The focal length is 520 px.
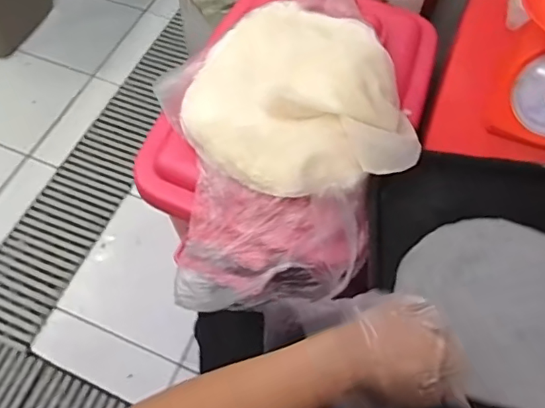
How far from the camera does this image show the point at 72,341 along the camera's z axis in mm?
1096

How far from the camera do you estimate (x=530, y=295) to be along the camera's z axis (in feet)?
1.884

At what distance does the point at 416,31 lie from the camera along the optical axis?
29.60 inches

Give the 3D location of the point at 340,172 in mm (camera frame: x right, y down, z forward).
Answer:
(73, -38, 578)

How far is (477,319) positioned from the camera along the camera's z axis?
55.7 centimetres

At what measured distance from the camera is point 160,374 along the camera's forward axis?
106.6cm

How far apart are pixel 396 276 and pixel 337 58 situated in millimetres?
262

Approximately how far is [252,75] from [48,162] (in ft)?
2.895

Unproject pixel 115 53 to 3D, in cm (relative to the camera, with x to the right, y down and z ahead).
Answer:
(-46.0, -44.5, 146.8)

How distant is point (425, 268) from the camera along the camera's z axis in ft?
1.944

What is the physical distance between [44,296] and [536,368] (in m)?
0.965

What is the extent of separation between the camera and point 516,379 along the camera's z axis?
0.506 m

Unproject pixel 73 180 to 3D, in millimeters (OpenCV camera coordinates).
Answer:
(-496, -63, 1281)

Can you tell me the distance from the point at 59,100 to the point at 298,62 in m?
0.989

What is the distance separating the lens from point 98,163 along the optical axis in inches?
51.56

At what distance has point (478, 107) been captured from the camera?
2.261ft

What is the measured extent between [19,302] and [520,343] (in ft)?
3.217

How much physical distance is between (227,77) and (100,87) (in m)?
0.907
